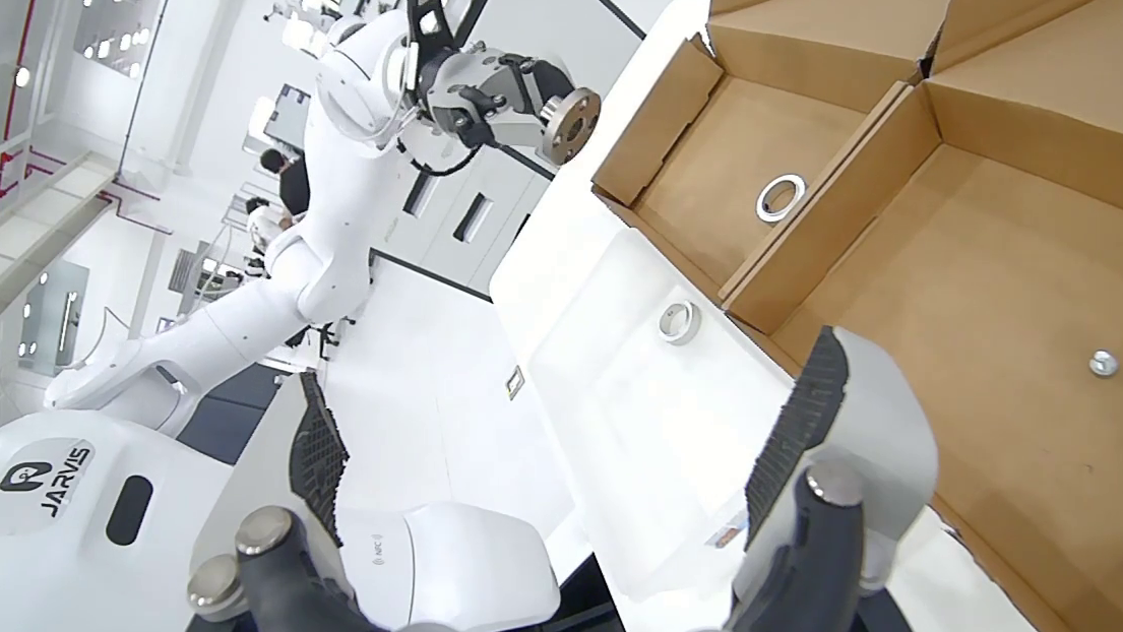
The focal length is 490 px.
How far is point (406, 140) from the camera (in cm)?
48.4
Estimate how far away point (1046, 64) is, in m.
0.278
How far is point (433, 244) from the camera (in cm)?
112.1
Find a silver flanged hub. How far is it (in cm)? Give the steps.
Position in the image: (570, 116)
Endpoints: (570, 159), (572, 93)
Size in the image = sqrt((572 - 570)^2 + (159 - 93)^2) = 66 px
Actual size: about 4.3 cm
Depth = focal length * actual size / size in the image = 490 * 4.3 / 66 = 31.9 cm
